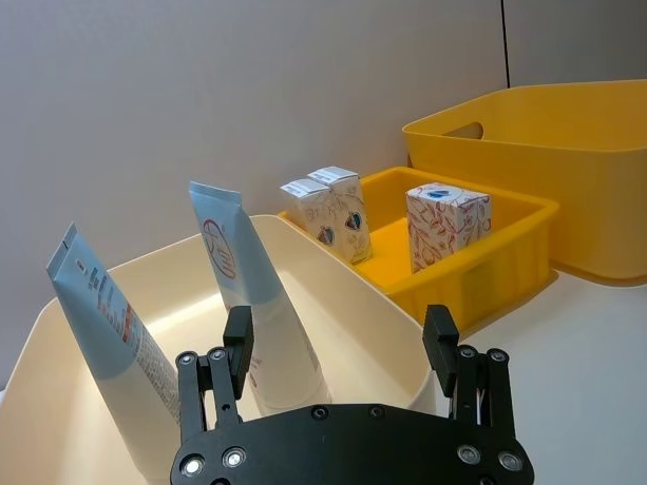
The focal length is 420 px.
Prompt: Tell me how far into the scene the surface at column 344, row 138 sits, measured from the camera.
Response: About 50.3 centimeters.

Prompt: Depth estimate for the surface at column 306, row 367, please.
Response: About 26.5 centimeters.

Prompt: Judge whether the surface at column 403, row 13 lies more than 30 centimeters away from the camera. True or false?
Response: True.

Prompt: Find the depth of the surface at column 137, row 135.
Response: About 41.5 centimeters.

